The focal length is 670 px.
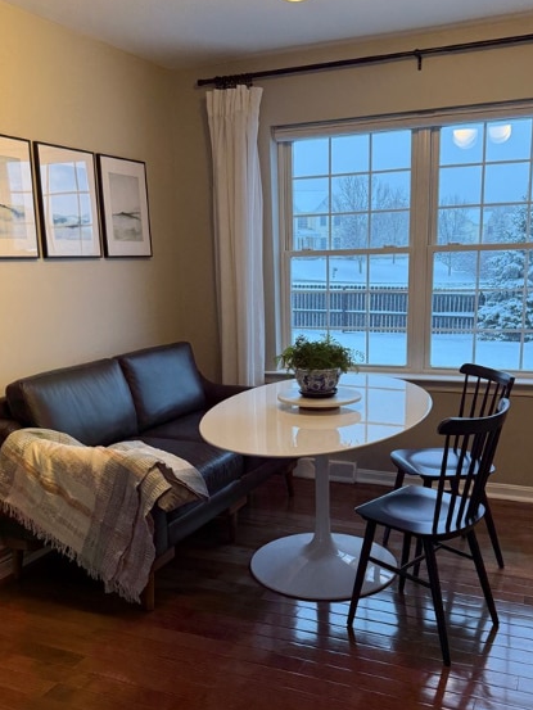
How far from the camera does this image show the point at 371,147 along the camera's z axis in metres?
4.15

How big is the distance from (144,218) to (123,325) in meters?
0.69

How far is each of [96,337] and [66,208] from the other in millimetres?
710

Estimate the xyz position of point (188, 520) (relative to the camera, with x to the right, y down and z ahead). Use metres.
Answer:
(-0.34, 0.72, 2.87)

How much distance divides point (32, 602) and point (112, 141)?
2535mm

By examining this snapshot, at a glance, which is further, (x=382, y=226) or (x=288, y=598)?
(x=382, y=226)

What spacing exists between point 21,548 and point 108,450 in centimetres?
69

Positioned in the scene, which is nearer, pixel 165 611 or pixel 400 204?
pixel 165 611

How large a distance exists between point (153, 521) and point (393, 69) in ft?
9.47

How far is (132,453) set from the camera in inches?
104

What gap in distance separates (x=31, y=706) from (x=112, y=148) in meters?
2.94

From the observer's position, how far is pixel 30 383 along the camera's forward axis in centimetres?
302

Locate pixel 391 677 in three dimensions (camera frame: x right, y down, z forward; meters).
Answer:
(0.43, 1.10, 2.20)

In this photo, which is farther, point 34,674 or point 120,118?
point 120,118

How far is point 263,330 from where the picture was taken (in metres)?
4.38

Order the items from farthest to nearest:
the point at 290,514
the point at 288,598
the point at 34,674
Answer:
1. the point at 290,514
2. the point at 288,598
3. the point at 34,674

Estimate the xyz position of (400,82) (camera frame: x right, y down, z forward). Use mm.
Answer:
(764, -1547, 3922)

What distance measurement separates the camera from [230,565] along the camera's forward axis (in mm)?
3074

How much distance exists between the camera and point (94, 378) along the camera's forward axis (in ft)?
11.2

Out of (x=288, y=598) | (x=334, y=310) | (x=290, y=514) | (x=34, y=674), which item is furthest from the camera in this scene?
(x=334, y=310)

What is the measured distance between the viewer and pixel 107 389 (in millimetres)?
3434

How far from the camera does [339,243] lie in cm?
431

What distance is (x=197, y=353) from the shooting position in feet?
15.2
